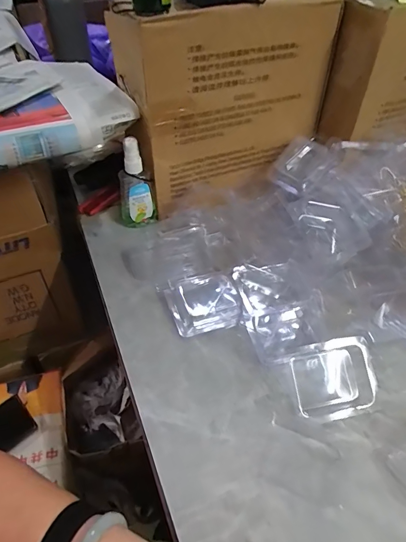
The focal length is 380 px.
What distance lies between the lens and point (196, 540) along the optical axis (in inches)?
12.10

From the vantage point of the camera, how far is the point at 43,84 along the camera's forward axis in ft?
1.689

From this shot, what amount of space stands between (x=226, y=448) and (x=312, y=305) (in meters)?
0.199

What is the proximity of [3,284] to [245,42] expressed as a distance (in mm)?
529

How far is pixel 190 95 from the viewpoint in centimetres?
48.0

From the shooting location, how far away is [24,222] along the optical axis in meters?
0.571

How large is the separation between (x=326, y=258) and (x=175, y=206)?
230 millimetres

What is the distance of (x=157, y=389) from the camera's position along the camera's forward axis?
0.397 metres

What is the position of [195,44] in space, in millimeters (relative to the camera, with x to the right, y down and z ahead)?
(-9, -268, 447)

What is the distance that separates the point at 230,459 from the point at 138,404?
105 millimetres

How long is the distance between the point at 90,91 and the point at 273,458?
1.686ft

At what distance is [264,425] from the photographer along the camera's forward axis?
37.0cm

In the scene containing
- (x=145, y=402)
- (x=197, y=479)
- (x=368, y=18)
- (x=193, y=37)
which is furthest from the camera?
(x=368, y=18)

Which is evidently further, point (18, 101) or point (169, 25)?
point (18, 101)

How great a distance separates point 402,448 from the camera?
0.357 meters

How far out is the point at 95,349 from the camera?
0.719m

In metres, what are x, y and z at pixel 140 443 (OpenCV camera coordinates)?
(-0.107, 0.295, 0.648)

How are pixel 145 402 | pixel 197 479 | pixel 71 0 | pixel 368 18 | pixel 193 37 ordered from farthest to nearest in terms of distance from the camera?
pixel 71 0
pixel 368 18
pixel 193 37
pixel 145 402
pixel 197 479

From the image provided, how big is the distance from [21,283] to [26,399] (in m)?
0.207

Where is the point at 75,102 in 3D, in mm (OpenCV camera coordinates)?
(-169, -224, 504)

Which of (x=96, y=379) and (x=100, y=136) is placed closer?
(x=100, y=136)

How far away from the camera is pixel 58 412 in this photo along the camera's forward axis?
2.162ft
